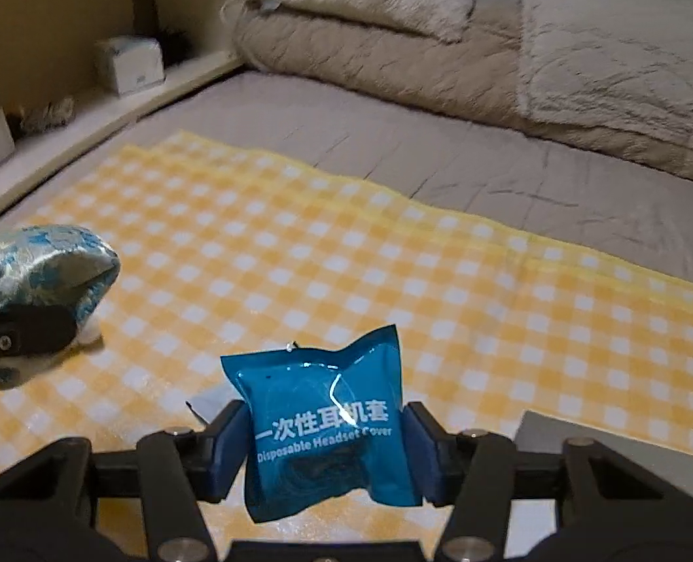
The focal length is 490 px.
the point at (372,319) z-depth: 420mm
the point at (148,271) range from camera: 449mm
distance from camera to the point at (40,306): 153mm
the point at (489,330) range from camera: 405mm
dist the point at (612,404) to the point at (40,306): 382mm
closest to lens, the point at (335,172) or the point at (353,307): the point at (353,307)
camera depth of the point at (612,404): 337mm
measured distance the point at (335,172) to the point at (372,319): 244mm
